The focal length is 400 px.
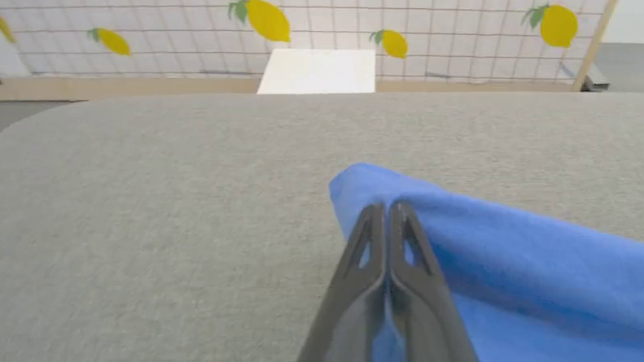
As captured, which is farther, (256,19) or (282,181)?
(256,19)

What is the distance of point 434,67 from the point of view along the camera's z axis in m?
0.86

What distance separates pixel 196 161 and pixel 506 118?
10.15 inches

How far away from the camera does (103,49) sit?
2.999ft

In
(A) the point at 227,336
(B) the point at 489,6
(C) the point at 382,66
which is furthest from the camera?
(C) the point at 382,66

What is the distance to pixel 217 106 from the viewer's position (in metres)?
0.38

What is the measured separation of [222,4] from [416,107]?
60.5 cm

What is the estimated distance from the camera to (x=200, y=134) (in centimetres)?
35.0

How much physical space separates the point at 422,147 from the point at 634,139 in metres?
0.18

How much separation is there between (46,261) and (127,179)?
3.01 inches

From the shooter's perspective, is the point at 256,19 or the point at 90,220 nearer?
the point at 90,220

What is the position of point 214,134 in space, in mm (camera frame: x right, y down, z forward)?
(-89, -39, 348)

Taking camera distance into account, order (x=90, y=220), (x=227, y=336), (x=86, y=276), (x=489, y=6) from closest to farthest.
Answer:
(x=227, y=336) < (x=86, y=276) < (x=90, y=220) < (x=489, y=6)

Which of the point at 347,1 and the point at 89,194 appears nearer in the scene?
the point at 89,194

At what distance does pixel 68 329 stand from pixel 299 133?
0.662 feet

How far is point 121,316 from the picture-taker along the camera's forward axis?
0.783 ft

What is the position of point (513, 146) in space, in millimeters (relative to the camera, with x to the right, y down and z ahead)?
(151, -28, 301)

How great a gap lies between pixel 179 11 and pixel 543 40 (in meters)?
0.74

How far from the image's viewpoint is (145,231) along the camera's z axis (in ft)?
0.92

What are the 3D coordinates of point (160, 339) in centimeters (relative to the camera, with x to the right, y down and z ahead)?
(-8.7, 8.6, 22.5)

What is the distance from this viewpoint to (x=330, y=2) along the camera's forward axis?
785mm

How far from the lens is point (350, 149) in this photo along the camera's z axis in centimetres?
31.8

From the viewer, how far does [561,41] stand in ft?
2.56
